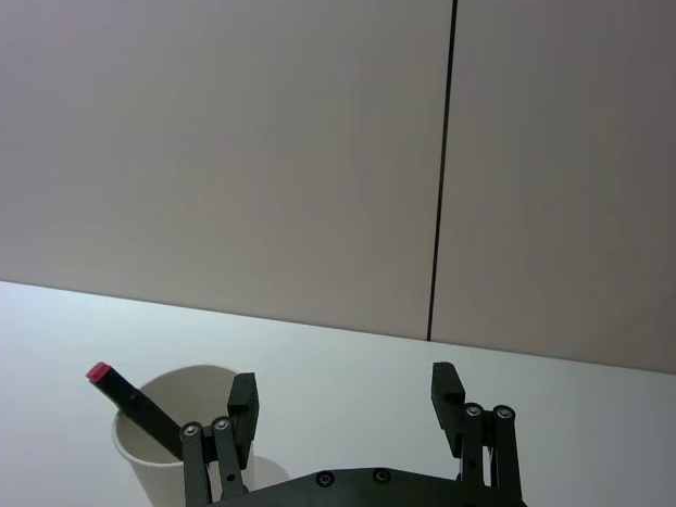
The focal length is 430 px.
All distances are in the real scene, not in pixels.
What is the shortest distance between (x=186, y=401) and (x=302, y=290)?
0.238 m

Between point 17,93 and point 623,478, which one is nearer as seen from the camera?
point 623,478

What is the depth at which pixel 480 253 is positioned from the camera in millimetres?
452

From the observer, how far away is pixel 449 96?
0.397m

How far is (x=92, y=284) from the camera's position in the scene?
2.055 ft

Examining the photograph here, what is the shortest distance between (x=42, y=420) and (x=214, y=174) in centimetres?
30.8

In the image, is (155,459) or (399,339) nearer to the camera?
(155,459)

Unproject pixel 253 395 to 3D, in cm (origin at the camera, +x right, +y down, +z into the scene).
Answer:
(-3.0, 5.1, 15.3)

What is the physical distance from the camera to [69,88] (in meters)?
0.493

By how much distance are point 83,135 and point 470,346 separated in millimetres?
533

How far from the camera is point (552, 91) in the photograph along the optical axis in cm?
36.9

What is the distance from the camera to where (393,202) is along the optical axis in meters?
0.454

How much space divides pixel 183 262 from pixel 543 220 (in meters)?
0.436

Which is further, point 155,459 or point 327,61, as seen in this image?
point 327,61

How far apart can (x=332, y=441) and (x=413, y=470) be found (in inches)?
2.98

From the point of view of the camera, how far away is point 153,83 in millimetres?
466

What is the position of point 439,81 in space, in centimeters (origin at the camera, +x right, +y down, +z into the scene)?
(9.3, -15.8, 39.2)

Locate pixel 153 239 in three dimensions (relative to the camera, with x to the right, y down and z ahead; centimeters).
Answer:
(-24.4, -1.9, 56.3)

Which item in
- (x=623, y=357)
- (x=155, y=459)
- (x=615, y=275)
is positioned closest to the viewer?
(x=155, y=459)

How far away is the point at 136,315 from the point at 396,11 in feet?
1.592

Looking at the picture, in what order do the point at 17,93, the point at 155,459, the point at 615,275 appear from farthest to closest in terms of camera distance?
the point at 17,93
the point at 615,275
the point at 155,459

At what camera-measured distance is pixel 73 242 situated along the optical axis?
23.60 inches

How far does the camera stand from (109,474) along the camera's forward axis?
360mm
